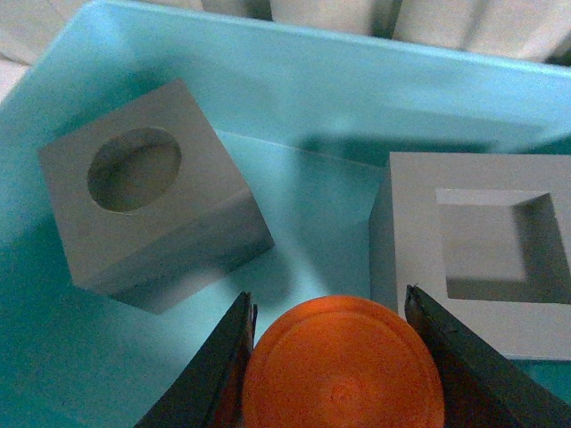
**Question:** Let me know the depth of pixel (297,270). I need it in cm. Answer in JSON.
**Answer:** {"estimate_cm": 23.8}

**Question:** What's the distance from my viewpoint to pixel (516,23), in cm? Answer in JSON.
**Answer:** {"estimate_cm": 15.4}

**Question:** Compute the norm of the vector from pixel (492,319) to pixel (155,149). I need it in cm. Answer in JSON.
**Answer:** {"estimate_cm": 18.4}

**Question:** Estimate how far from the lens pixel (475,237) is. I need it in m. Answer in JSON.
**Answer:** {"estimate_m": 0.161}

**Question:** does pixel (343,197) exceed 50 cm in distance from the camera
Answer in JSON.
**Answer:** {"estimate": false}

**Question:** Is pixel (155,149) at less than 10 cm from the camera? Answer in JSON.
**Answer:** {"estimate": false}

